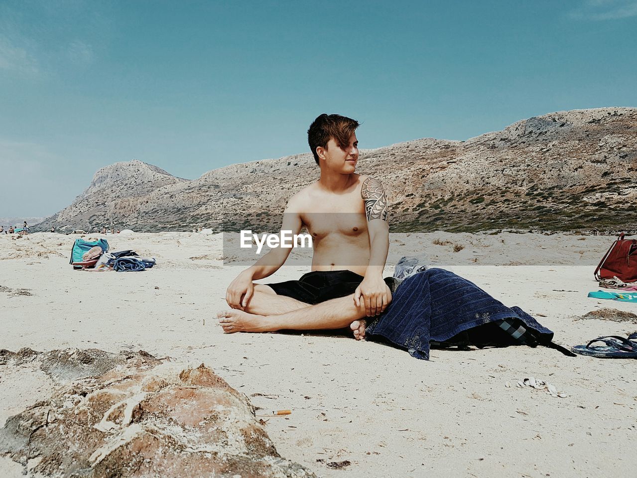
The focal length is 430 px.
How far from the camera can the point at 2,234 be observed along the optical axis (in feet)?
62.2

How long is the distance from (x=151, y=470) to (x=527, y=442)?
46.5 inches

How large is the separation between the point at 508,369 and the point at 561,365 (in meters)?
0.32

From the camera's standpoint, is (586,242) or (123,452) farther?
(586,242)

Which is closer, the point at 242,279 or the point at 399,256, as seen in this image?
the point at 242,279

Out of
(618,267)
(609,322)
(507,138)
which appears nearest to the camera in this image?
(609,322)

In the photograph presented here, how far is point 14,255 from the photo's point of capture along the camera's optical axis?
865 cm

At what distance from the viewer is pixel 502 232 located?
1401 cm

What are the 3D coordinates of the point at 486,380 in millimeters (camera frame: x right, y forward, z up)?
(805, 2072, -676)

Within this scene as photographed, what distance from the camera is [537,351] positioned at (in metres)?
2.57

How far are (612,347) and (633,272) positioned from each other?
372cm

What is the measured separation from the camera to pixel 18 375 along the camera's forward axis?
196cm

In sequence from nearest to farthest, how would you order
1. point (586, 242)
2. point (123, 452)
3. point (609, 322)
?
1. point (123, 452)
2. point (609, 322)
3. point (586, 242)

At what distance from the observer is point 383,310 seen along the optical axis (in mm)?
2783

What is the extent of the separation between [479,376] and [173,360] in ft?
5.09

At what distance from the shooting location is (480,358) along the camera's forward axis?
8.07 feet

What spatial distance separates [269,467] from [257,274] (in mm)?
2131

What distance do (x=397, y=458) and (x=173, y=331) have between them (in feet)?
7.15

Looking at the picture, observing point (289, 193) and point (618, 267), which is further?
point (289, 193)

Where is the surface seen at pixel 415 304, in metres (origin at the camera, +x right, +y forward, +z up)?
(0.60, 2.70, -0.41)

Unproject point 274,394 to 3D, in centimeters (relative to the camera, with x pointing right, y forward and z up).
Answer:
(-19, 186, -67)

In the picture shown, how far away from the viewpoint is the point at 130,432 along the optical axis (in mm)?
1215

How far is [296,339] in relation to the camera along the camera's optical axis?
9.39 feet
